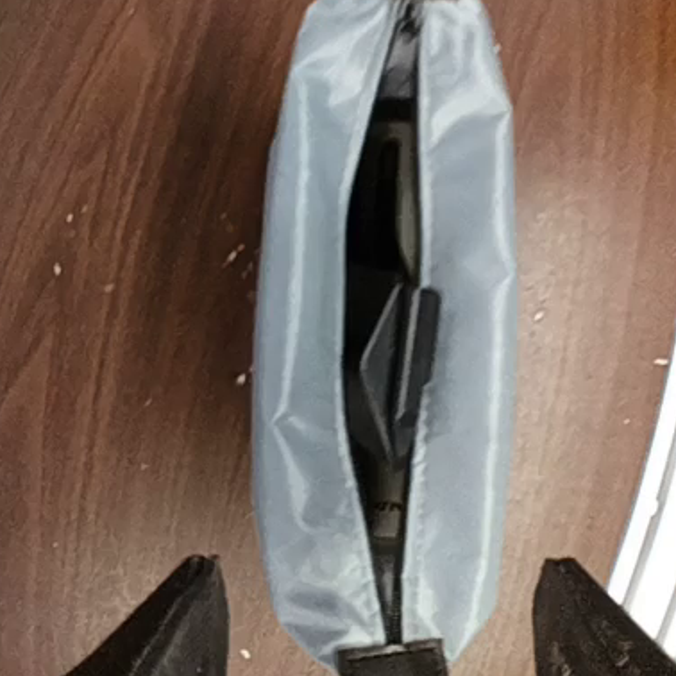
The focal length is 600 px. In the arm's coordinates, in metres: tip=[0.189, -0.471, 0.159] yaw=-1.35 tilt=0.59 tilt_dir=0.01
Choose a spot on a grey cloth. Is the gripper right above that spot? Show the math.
Grey cloth: pixel (310, 515)
Spot straight below the gripper: (354, 519)
Offset right in the image: about -0.012 m
Offset up in the image: about 0.002 m
Image right, in the arm's axes = (cos(yaw), sin(yaw)) = (cos(-1.35), sin(-1.35)) = (0.219, -0.976)
Image up, in the arm's axes = (-sin(yaw), cos(yaw)) = (0.976, 0.219)
Move = offset right * image right + offset up * image up = -0.012 * (0.219, -0.976) + 0.002 * (0.976, 0.219) = (-0.001, 0.012) m
Target = tip + move = (0.189, -0.471) + (-0.001, 0.012) = (0.188, -0.459) m
Length of the move = sqrt((-0.001)^2 + 0.012^2) = 0.012 m
Lined up (within 0.02 m)? 0.012 < 0.02, so yes
